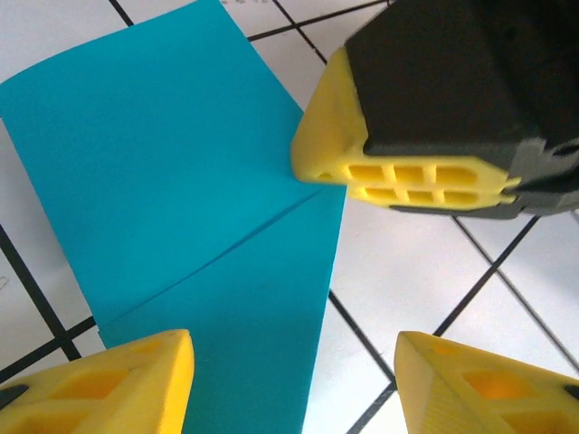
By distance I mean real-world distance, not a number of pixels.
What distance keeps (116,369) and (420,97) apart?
0.293ft

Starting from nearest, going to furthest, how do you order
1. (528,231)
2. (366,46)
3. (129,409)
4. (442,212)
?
(129,409) < (366,46) < (442,212) < (528,231)

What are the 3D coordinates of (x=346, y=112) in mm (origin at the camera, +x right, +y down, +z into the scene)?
(15, -28, 94)

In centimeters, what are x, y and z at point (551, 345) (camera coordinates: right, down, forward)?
(15.3, 7.3, 20.5)

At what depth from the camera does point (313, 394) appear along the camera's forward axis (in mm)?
152

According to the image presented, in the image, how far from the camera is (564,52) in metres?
0.08

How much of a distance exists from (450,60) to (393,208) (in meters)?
0.06

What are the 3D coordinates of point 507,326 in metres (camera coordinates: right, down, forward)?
(0.124, 0.061, 0.200)

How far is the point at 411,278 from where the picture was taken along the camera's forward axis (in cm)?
19.1

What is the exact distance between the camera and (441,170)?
0.10m

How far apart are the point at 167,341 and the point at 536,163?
0.09 meters

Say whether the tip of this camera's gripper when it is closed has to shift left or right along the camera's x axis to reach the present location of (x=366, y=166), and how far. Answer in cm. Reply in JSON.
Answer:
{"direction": "right", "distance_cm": 2.2}

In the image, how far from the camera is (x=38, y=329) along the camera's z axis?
5.10 inches

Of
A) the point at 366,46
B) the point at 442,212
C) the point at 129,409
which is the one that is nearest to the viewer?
the point at 129,409

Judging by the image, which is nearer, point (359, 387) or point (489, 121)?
point (489, 121)

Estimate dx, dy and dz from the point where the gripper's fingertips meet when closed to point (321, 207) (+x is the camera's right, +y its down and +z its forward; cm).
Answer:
(1.0, -3.8, 3.2)

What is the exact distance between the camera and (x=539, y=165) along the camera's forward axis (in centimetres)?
8.1

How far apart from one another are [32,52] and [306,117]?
0.15 metres

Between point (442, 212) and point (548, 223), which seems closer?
point (442, 212)

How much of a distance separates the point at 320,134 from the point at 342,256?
91mm

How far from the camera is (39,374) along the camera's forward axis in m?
0.07

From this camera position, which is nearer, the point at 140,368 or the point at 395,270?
the point at 140,368

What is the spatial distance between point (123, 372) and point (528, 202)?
10.9cm

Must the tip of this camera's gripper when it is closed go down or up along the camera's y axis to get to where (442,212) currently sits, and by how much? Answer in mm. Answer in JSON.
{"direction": "up", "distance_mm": 37}

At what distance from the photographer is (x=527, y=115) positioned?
74 millimetres

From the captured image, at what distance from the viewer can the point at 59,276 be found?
5.45 inches

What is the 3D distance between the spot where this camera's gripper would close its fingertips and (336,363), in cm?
7.6
